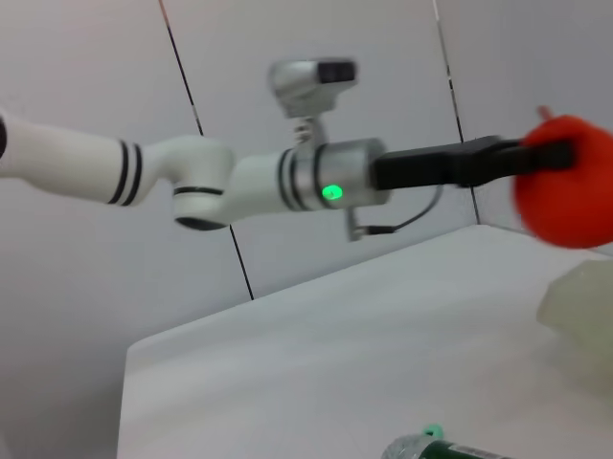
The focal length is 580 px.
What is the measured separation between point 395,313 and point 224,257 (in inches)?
12.30

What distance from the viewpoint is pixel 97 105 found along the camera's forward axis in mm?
822

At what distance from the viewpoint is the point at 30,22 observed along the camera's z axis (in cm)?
78.4

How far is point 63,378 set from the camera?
0.871 m

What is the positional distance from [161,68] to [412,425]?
0.606m

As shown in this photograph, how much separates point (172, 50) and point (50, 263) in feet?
1.155

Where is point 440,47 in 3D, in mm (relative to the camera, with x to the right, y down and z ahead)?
(200, -289, 920)

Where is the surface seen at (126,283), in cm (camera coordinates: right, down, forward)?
(-27.8, 7.9, 87.2)

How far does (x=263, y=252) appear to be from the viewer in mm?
916

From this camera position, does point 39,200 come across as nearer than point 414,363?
No

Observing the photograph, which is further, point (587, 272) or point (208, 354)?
point (208, 354)

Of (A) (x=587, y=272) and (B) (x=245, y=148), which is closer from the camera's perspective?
(A) (x=587, y=272)

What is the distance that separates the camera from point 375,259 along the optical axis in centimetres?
93.8

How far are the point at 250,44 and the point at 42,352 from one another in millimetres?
545

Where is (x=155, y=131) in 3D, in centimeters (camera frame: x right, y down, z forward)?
(-22.9, -14.4, 84.7)

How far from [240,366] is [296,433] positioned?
180 millimetres

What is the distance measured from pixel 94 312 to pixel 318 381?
0.430 metres

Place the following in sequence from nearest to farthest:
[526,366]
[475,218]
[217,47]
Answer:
[526,366]
[217,47]
[475,218]

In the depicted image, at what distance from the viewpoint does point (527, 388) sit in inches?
19.11

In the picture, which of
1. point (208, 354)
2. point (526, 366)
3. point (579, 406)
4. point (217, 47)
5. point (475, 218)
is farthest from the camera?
point (475, 218)

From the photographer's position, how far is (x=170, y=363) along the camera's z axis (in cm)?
73.9

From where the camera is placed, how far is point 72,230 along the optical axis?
0.840m

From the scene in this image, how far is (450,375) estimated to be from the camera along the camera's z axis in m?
0.538
